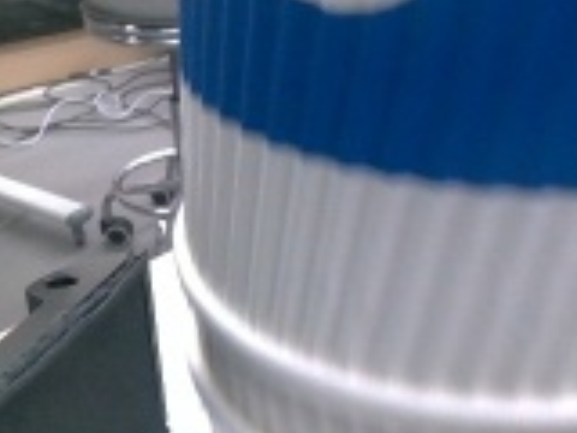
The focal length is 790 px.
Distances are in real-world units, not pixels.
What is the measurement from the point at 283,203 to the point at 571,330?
0.026 metres

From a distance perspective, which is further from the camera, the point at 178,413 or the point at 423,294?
the point at 178,413

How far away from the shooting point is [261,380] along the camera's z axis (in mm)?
76

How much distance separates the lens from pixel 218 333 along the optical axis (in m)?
0.082

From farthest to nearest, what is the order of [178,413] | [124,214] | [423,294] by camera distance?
[124,214]
[178,413]
[423,294]

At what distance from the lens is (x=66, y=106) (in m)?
2.553

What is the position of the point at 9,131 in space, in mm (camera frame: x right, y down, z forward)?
(-773, -232, 2386)

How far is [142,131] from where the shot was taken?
7.791ft

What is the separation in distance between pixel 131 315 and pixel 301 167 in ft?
0.142

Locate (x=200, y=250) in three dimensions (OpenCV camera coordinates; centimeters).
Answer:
(-0.8, 0.3, 7.7)

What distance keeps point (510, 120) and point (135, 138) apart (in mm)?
2312

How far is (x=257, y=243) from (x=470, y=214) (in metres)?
0.019

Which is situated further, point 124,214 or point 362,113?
point 124,214

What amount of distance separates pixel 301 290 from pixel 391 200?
0.012 metres

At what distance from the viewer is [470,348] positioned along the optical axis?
2.31 inches

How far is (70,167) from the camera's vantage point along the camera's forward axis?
2.166 meters

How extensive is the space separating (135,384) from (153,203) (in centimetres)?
190.3

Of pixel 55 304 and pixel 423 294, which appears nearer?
pixel 423 294

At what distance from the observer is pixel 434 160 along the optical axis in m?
0.062

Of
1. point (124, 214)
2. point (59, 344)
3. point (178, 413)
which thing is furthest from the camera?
point (124, 214)

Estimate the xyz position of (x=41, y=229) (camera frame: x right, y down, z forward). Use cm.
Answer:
(-54.4, 3.3, 187.0)

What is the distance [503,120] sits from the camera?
61mm

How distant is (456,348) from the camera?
59 millimetres
